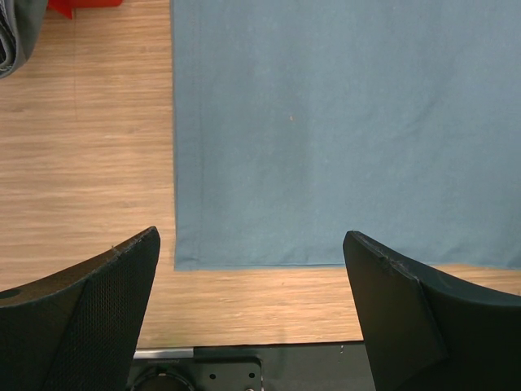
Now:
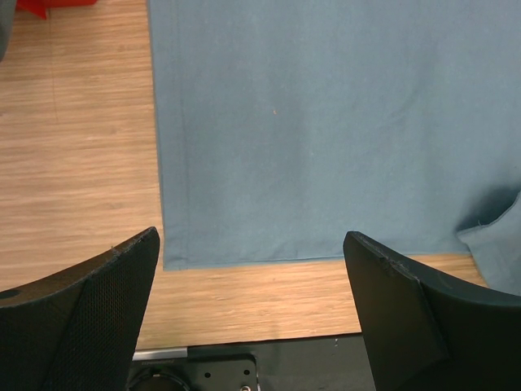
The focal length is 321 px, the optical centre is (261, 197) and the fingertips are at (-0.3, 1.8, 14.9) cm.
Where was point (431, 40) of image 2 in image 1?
[448, 53]
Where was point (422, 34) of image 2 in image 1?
[441, 47]
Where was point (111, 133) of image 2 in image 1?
[128, 133]
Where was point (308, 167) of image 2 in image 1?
[321, 174]
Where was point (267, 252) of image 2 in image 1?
[277, 256]
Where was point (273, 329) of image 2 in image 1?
[280, 333]
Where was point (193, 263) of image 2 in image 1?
[204, 264]
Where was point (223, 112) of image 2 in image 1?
[240, 116]
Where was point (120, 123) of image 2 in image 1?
[138, 123]
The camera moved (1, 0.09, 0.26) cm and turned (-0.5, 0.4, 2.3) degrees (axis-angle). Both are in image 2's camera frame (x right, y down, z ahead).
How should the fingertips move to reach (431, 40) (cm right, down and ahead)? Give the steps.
In image 1: (448, 53)
Lens distortion: small
Without the rotation = (448, 53) rotated by (0.5, -0.4, -2.3) degrees = (440, 43)
Disparity in x = 440 − 431 = 9 px, too small to triangulate
Estimated depth ≈ 27.5 cm
Right of the camera ≈ 14.8 cm
Down from the camera ≈ -13.7 cm
From the fingertips = (right, down, depth) − fingertips = (14.8, -13.7, 27.5) − (-0.3, 1.8, 14.9) = (15.1, -15.5, 12.6) cm
Is that point where the fingertips would close? no
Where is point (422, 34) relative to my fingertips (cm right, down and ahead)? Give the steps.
In image 1: (441, 47)
Lens distortion: small, but there's too little parallax to triangulate reliably
Estimated depth ≈ 27.4 cm
Right of the camera ≈ 14.0 cm
Down from the camera ≈ -14.1 cm
From the fingertips = (right, down, depth) − fingertips = (14.0, -14.1, 27.4) − (-0.3, 1.8, 14.9) = (14.3, -15.9, 12.5) cm
Is that point where the fingertips would close? no
